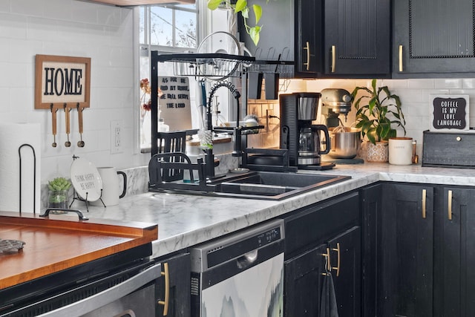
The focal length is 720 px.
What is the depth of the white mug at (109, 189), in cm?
287.1
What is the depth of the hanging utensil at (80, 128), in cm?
288.3
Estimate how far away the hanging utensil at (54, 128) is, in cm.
275.4
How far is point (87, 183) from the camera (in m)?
2.817
